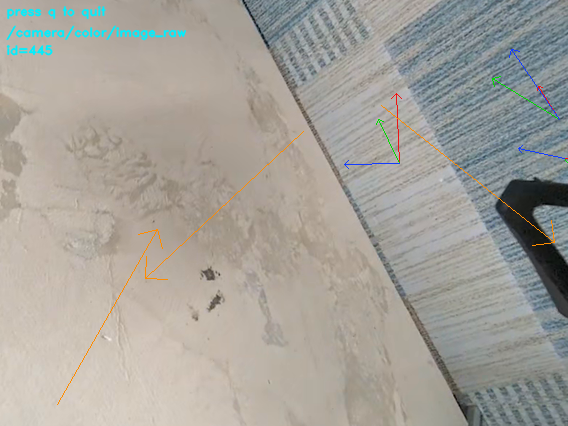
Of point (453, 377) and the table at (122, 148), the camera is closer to the table at (122, 148).
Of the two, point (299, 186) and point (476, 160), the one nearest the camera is point (299, 186).
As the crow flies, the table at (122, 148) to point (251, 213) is 139 millimetres.
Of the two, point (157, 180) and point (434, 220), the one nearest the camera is point (157, 180).
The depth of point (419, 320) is 702 millimetres.
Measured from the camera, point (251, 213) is 414 millimetres away.
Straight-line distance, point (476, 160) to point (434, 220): 73 millimetres.
